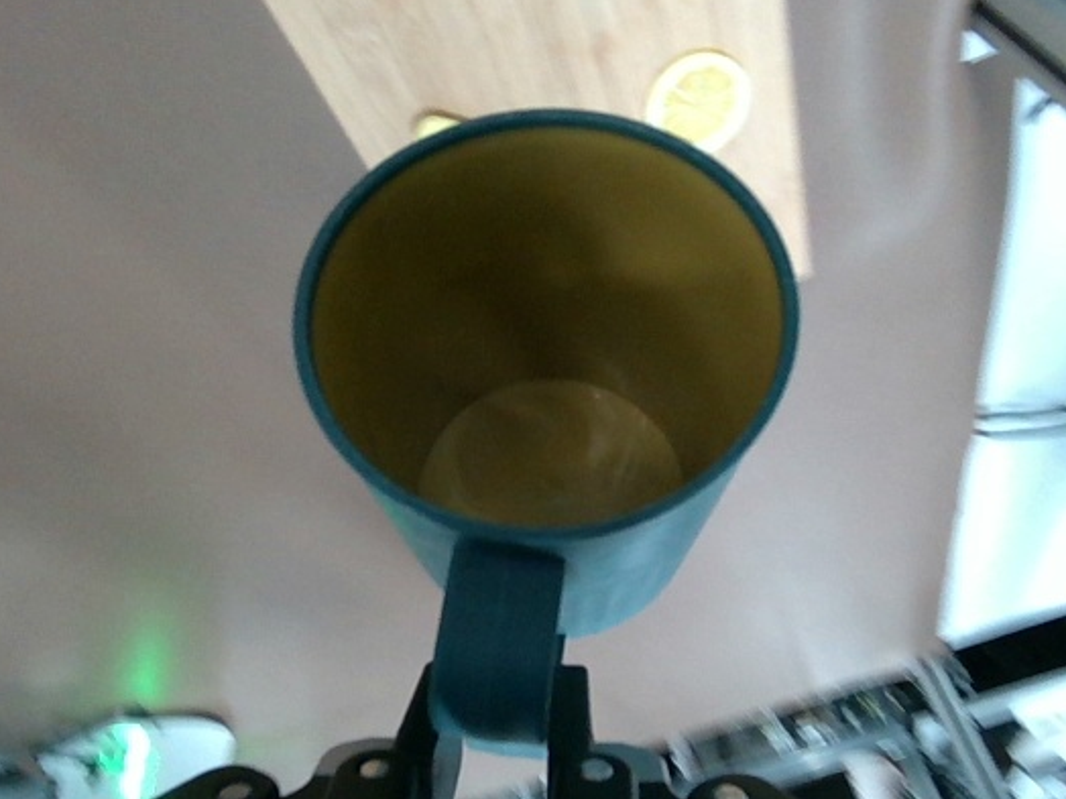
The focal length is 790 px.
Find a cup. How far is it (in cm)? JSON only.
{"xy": [548, 332], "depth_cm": 18.1}
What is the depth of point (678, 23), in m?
0.406
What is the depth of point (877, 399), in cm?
73.3
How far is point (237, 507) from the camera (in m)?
0.662
